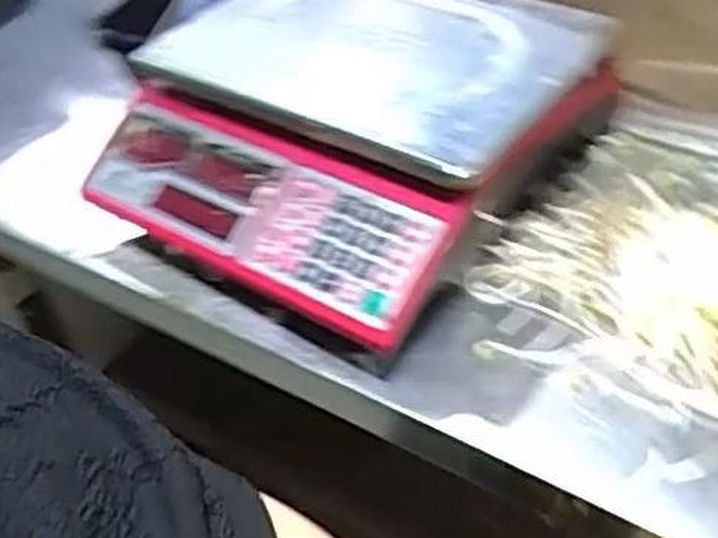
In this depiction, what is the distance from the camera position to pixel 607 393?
20.24 inches

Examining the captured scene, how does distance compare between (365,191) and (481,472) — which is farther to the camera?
(365,191)

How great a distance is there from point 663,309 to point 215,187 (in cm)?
31.8

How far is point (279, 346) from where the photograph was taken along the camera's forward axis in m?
0.582

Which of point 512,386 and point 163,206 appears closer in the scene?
point 512,386

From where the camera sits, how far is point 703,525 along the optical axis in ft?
1.451

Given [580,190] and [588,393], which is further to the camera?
[580,190]

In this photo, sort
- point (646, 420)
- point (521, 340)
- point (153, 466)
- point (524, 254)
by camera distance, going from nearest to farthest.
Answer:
point (153, 466)
point (646, 420)
point (521, 340)
point (524, 254)

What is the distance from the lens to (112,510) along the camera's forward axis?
8.44 inches

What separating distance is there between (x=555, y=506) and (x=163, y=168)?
0.372m

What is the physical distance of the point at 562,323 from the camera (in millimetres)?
561

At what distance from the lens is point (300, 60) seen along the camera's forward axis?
2.320 feet

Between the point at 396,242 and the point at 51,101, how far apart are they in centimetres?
49.3

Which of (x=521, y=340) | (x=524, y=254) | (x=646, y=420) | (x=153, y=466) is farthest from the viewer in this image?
(x=524, y=254)

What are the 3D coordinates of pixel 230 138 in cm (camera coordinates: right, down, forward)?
(-9.4, -9.6, 63.5)

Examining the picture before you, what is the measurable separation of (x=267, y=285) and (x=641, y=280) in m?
0.251

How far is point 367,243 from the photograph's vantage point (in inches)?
21.53

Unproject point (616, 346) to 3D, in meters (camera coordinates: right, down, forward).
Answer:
(0.165, 0.049, 0.538)

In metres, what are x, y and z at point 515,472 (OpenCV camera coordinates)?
(0.091, 0.119, 0.490)

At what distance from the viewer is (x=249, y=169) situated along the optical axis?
0.607 metres

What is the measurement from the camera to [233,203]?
604 mm

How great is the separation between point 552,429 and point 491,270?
5.52 inches

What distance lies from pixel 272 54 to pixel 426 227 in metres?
0.266
